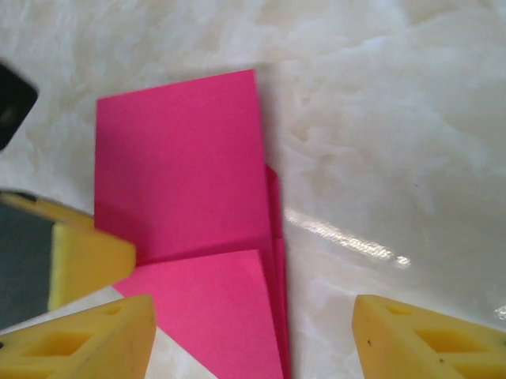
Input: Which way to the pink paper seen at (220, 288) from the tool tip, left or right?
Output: left
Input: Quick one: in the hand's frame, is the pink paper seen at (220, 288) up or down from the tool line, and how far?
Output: down: 3.5 cm
